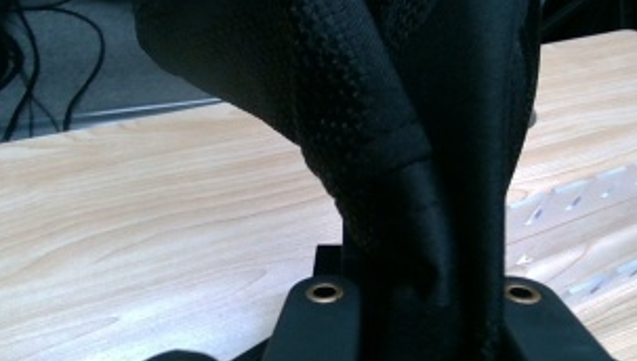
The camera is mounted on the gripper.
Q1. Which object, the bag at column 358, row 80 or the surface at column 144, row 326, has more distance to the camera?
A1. the surface at column 144, row 326

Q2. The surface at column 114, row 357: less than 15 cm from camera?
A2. no

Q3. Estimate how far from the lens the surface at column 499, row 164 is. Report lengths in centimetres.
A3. 6.8 cm

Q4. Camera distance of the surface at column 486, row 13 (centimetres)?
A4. 6.7 cm

